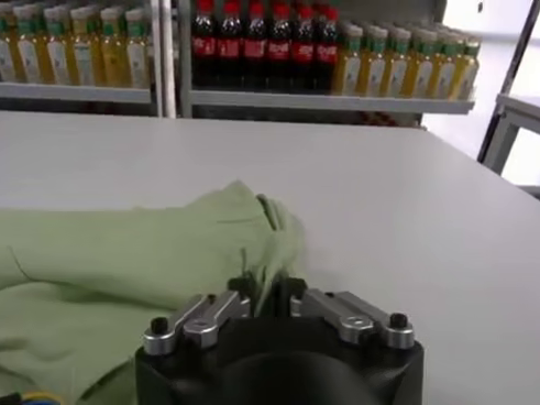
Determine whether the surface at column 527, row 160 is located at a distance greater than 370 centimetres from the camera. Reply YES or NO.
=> NO
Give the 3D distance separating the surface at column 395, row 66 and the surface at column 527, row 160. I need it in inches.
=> 57.5 inches
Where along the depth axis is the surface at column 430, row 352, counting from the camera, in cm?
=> 21.4 centimetres
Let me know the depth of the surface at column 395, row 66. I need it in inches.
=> 42.8 inches
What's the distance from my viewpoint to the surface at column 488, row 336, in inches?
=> 9.0 inches
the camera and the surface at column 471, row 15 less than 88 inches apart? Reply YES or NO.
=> YES
